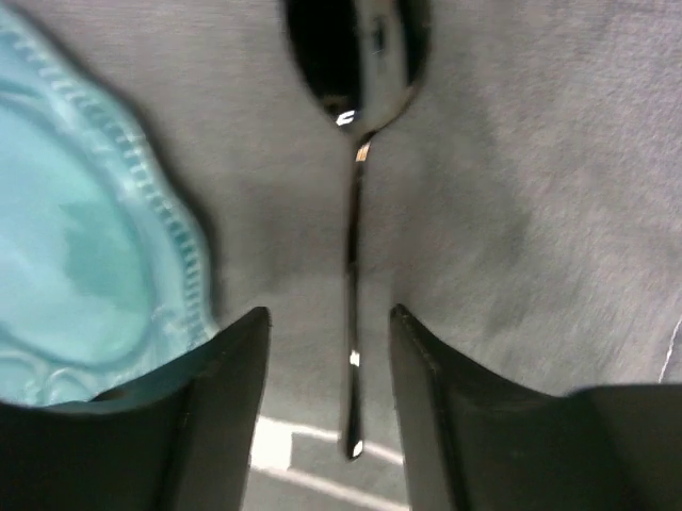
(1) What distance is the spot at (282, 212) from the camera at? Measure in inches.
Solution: Maybe 5.7 in.
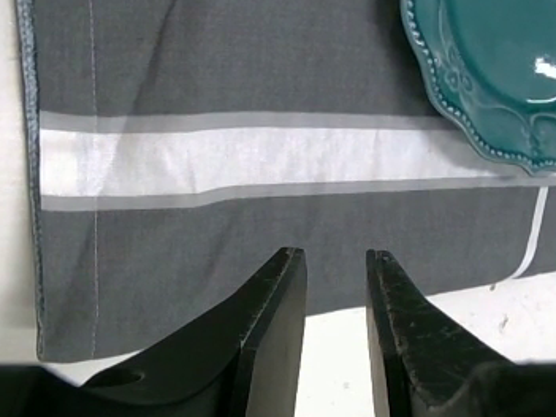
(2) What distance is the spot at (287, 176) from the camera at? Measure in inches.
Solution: Maybe 11.1 in.
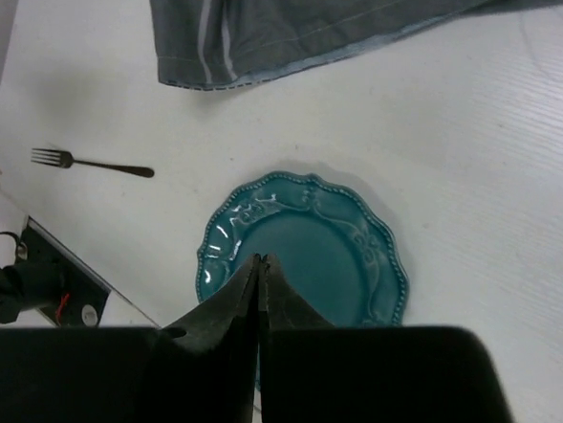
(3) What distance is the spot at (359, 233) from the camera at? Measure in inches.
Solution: Maybe 12.2 in.
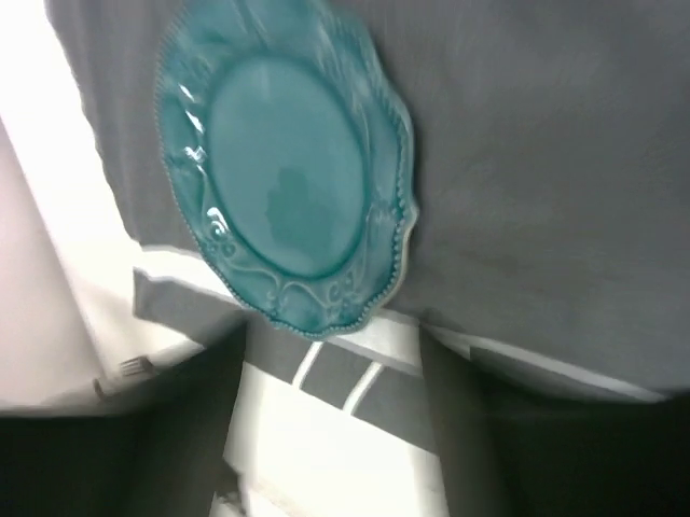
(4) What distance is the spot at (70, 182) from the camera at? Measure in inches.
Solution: Maybe 20.6 in.
